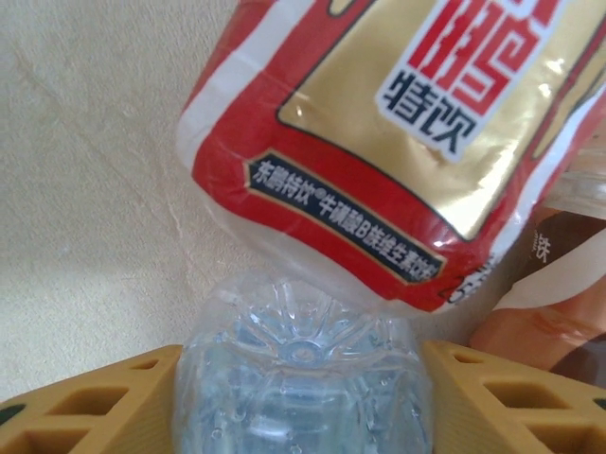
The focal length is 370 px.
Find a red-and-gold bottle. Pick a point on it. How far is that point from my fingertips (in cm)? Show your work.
Where the fingertips would meet: pixel (302, 359), depth ≈ 9.4 cm
Red-and-gold bottle: pixel (399, 143), depth ≈ 4.6 cm
Forward = object depth - fingertip depth = 4.6 - 9.4 = -4.8 cm
Right of the fingertips ≈ 1.2 cm
Down from the fingertips ≈ -4.4 cm
Distance = √(forward² + right² + down²) = √((-4.8)² + 1.2² + (-4.4)²) = 6.6 cm
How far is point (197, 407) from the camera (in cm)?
7.5
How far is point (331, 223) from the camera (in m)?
0.050
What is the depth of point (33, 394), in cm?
6.8
